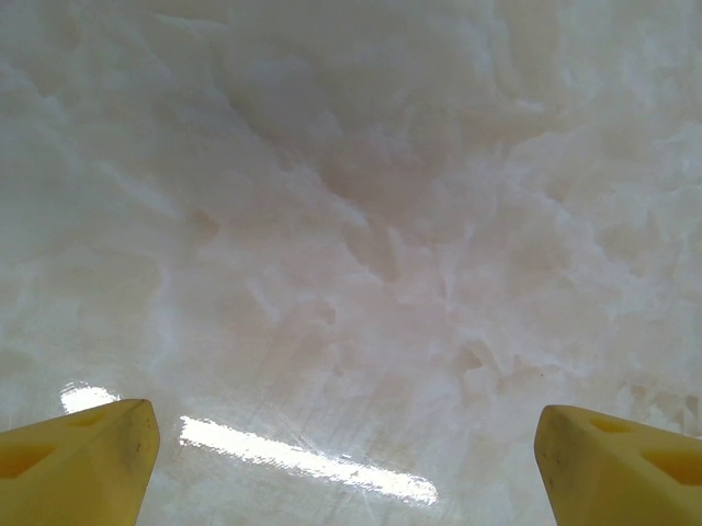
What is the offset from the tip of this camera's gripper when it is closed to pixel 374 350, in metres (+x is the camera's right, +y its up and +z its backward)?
(0.011, 0.001, -0.079)

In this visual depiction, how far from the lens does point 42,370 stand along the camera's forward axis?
0.474ft

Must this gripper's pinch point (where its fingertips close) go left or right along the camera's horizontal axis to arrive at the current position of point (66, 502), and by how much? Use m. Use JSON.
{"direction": "left", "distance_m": 0.044}

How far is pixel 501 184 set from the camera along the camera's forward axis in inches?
6.93

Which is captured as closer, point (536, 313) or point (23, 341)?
point (23, 341)

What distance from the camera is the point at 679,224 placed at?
0.659ft

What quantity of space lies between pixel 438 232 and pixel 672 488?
0.121 meters

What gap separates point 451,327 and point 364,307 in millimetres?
39

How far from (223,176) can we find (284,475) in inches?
4.63

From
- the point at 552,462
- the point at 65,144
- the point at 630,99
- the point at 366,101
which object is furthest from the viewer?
the point at 630,99

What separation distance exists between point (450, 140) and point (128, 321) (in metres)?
0.136

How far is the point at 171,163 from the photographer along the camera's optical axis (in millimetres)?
145

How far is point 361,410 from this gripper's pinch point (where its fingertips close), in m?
0.085

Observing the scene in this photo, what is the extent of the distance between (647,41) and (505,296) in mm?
126

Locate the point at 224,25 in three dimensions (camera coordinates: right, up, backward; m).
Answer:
(-0.040, 0.081, -0.143)

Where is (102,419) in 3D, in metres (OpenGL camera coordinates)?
(-0.046, -0.029, -0.081)

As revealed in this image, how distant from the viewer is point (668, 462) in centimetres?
7.2

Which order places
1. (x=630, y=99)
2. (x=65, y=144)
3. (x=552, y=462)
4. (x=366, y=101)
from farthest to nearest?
(x=630, y=99)
(x=366, y=101)
(x=65, y=144)
(x=552, y=462)

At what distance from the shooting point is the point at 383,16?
155 millimetres

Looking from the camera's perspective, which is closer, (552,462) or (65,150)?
(552,462)

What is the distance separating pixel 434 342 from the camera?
179 millimetres

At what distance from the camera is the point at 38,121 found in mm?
134

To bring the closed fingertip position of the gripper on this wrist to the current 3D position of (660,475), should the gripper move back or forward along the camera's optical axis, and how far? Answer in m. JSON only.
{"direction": "back", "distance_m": 0.030}

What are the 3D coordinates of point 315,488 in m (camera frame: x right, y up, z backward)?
(-0.012, -0.090, -0.175)

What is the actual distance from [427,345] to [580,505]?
0.100 m

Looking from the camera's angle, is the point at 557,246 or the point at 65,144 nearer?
the point at 65,144

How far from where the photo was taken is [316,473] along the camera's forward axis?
17.4 centimetres
